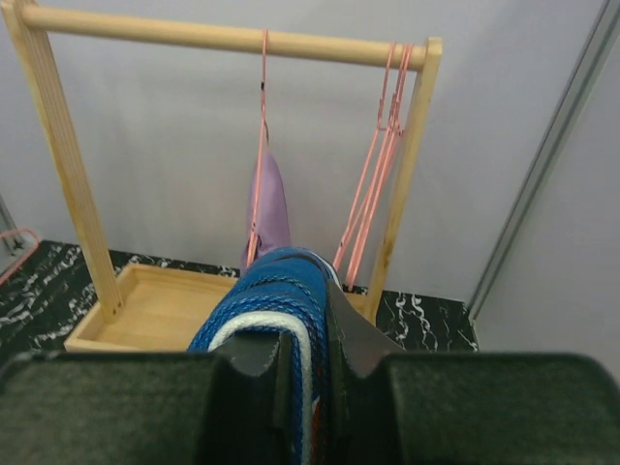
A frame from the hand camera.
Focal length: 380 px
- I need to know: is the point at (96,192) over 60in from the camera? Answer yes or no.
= no
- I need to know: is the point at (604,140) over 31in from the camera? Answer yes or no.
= no
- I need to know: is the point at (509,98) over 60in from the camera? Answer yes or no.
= no
